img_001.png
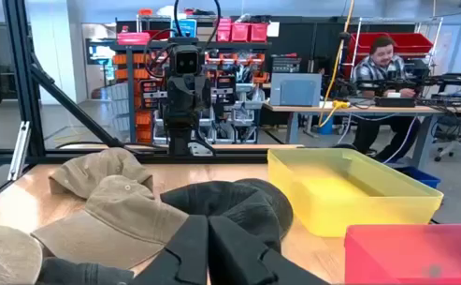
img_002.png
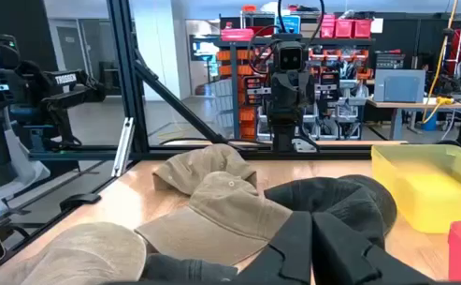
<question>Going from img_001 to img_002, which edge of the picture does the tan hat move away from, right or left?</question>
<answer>left</answer>
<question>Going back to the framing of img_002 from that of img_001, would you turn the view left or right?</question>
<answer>left</answer>
